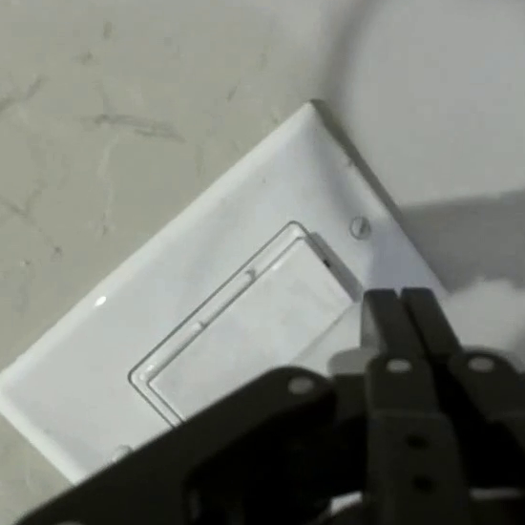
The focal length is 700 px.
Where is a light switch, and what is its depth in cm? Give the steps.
Pixel: (157, 293)
Endpoints: (57, 469), (381, 193)
Size in pixels = sqrt((381 - 57)**2 + (469 - 193)**2) = 426 px
Real size ~ 13.1 cm
Depth = focal length * real size / size in pixels = 700 * 13.1 / 426 = 21.5 cm
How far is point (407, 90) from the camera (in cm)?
23.2
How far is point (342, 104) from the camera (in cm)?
22.2
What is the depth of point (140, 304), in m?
0.202
